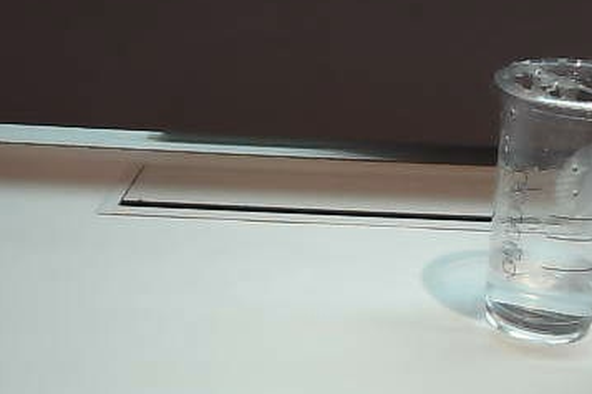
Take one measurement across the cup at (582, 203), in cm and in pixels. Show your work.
Actual size ≈ 15.8 cm
Endpoints: (576, 340), (589, 62)
Size in pixels = sqrt((589 - 576)^2 + (340 - 62)^2) = 278 px
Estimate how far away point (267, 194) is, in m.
0.635
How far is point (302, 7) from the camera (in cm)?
63.0
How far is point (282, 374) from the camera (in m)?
0.409
